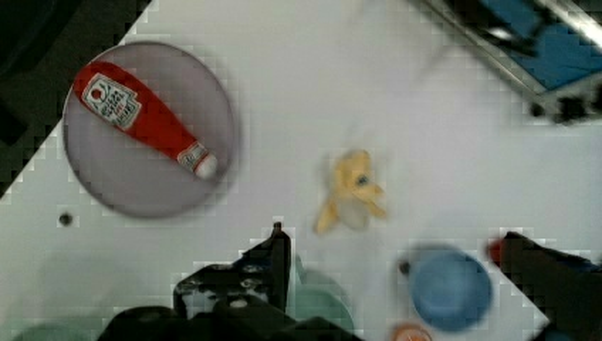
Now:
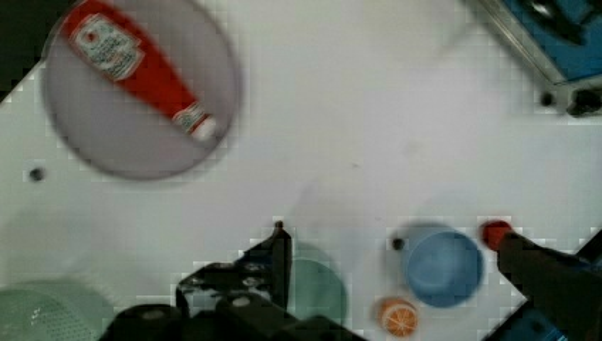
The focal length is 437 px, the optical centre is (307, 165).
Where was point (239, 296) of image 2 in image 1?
on the gripper
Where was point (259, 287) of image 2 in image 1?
on the gripper
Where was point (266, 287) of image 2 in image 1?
on the gripper
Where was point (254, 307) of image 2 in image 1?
on the gripper
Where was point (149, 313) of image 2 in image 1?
on the gripper
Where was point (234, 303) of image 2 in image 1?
on the gripper
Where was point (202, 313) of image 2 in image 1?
on the gripper
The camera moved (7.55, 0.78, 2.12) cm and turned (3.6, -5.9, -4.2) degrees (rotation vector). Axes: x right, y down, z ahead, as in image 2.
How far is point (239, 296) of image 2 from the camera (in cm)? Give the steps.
Match in image 1: it moves with the camera, so can't triangulate
Depth by eye ≈ 10.4 cm
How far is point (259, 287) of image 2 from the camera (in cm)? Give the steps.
Match in image 1: it moves with the camera, so can't triangulate
Depth by eye ≈ 11.3 cm
